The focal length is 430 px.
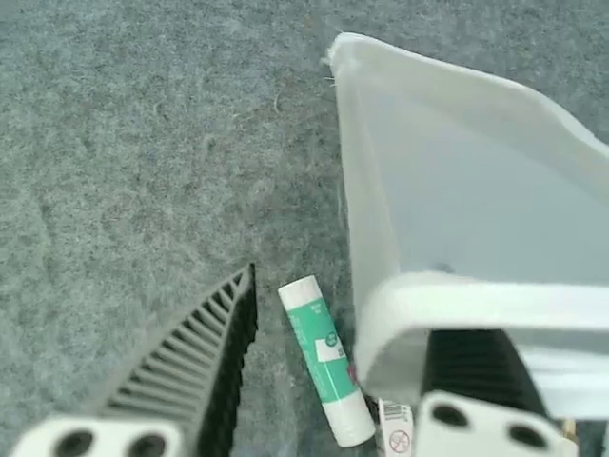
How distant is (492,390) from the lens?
0.084 m

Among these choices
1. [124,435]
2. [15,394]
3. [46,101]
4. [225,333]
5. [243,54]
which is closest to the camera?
[124,435]

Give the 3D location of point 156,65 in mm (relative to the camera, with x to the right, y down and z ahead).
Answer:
(-84, -94, 247)

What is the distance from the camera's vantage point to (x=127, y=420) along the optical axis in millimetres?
74

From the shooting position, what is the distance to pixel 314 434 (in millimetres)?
214

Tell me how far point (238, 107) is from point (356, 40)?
0.283 feet

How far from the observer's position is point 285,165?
0.804ft

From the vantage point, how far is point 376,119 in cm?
25.4

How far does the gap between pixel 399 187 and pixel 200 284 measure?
0.122m

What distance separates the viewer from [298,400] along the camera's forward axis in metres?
0.217

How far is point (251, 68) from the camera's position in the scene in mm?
256

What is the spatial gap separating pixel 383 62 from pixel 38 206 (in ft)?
0.687

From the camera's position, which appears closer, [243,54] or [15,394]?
[15,394]

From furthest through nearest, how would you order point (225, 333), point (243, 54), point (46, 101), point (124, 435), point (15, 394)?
point (243, 54) > point (46, 101) > point (15, 394) > point (225, 333) > point (124, 435)

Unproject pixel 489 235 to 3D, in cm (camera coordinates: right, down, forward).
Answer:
(10.8, 0.4, 25.1)

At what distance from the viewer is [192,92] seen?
246mm

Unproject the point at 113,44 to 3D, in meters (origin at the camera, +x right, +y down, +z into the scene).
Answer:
(-0.108, -0.105, 0.245)

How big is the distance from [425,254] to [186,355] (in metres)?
0.174

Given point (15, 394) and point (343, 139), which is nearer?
point (15, 394)

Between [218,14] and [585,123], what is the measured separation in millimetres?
249

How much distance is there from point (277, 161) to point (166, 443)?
19.1 cm

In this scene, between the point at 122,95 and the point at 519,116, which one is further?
the point at 519,116

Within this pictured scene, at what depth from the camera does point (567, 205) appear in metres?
0.266
